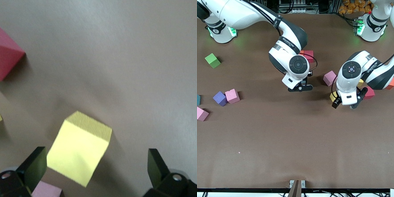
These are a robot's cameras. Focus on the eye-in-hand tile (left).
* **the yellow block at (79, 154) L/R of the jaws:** left
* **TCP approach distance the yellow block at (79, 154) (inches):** 1.6
